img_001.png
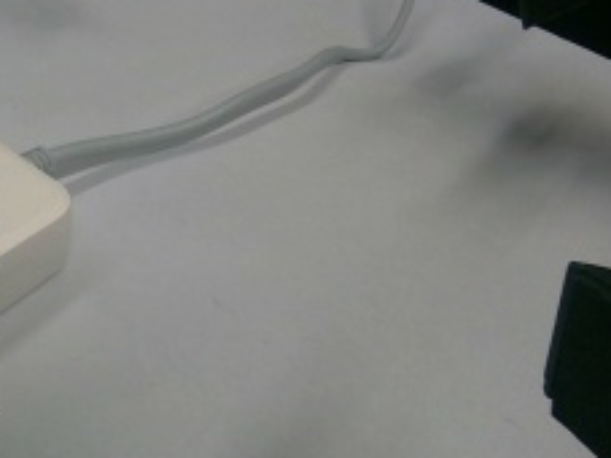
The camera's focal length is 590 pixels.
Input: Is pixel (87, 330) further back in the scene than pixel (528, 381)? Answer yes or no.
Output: No.
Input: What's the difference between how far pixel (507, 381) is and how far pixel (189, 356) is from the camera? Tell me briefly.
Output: It's 4.2 centimetres farther away.
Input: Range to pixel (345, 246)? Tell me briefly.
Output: The camera is 25.7 centimetres from pixel (345, 246).
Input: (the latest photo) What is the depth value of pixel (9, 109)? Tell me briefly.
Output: Looks like 24.9 centimetres.
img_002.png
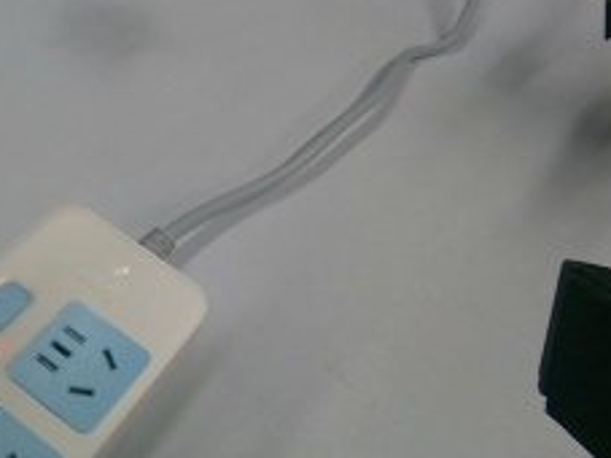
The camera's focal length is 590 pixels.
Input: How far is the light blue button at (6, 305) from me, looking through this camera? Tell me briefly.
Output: I'd estimate 18.1 centimetres.
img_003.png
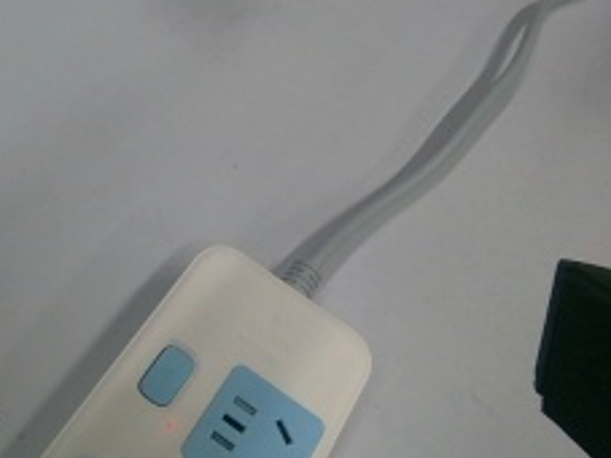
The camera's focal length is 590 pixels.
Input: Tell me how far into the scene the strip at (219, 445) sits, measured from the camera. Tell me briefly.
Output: Around 17.3 centimetres.
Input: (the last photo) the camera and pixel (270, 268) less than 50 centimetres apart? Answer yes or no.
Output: Yes.
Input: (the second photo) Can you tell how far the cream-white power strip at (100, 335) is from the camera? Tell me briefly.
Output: 18.6 centimetres, roughly.
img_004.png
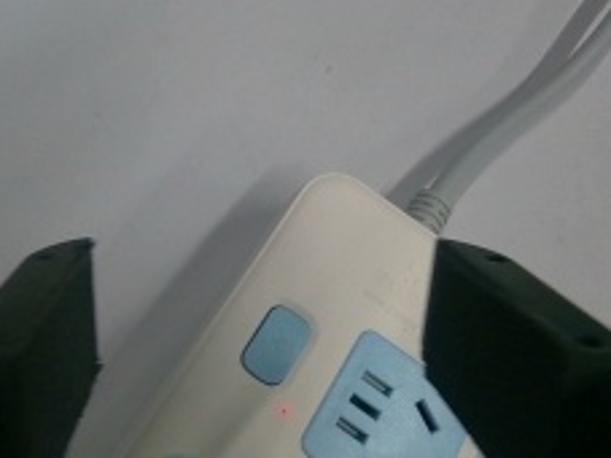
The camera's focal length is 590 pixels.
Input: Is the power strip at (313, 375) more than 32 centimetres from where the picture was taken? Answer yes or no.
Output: No.
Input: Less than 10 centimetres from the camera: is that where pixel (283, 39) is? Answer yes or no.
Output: No.
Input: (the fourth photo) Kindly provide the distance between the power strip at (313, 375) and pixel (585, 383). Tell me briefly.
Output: Around 7.6 centimetres, point to point.
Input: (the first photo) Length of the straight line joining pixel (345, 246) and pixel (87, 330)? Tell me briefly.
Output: They're about 11.8 centimetres apart.
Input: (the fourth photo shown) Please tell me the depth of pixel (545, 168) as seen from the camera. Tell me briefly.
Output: 21.9 centimetres.
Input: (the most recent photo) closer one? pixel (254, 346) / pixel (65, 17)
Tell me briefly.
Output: Pixel (254, 346) is the nearer one.
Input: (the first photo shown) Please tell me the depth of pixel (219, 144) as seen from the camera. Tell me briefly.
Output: I'd estimate 28.1 centimetres.
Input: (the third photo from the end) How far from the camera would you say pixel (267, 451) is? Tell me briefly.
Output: 21.2 centimetres from the camera.
